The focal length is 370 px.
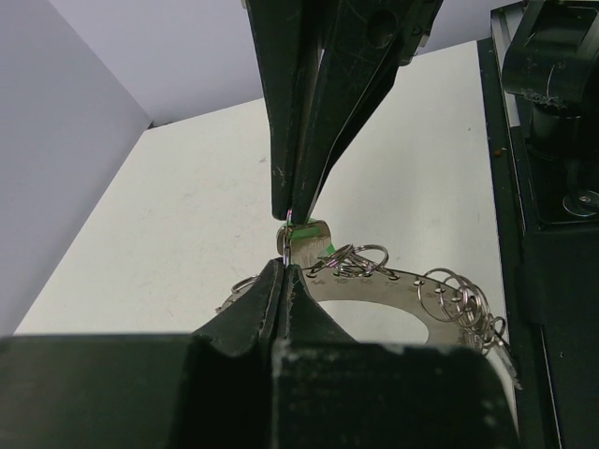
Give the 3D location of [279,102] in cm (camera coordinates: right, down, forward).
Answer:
(-0.6, -4.1, 11.9)

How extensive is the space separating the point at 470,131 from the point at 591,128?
0.134 meters

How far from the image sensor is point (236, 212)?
0.535m

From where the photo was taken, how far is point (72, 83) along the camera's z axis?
0.719 meters

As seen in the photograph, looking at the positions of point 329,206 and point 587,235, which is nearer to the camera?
point 587,235

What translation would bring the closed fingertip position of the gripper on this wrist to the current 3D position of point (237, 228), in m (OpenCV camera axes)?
(-0.079, -0.017, 0.365)

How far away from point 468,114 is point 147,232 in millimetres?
505

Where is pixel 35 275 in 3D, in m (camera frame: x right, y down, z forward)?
(-0.460, 0.082, 0.638)

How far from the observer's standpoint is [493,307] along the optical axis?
315 millimetres

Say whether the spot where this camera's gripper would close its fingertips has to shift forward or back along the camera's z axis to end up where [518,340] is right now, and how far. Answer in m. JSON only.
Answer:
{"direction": "forward", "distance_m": 0.144}

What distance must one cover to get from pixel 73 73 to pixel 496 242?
0.804 m

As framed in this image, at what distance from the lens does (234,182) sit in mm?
582

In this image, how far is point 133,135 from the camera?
84.7 cm

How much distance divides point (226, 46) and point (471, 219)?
1.843ft

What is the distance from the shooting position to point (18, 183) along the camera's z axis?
623mm

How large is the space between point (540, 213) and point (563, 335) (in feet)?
0.376

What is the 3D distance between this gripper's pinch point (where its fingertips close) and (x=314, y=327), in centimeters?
6.7

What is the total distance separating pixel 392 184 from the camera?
0.444 metres

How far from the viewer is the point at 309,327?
83mm

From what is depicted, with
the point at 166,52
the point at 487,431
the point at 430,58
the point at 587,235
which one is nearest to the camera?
the point at 487,431

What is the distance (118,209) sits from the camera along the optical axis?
68.8cm

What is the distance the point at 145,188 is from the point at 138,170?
0.078 meters

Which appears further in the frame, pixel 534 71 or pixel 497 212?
pixel 497 212

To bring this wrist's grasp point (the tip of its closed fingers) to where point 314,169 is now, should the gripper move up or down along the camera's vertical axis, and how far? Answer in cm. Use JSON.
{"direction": "up", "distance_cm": 3.8}

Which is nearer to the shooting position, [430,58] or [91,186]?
[430,58]

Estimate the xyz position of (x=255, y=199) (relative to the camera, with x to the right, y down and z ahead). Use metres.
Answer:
(-0.062, -0.042, 0.534)

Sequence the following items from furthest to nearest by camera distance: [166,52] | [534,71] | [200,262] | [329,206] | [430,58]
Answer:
[166,52]
[430,58]
[200,262]
[329,206]
[534,71]
